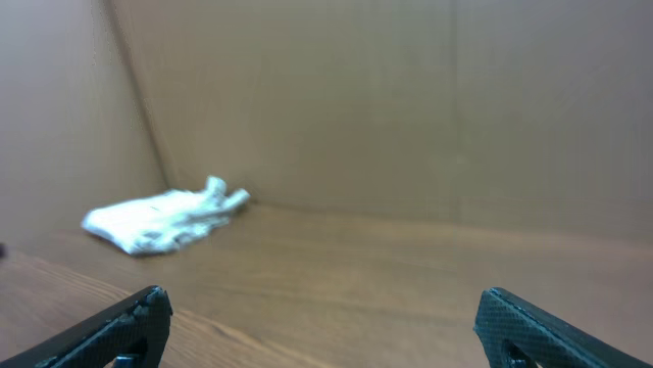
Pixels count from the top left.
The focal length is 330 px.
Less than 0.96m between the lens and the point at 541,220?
Yes.
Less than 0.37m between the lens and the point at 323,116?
No.
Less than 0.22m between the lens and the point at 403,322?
No.
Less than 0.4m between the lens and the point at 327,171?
No.
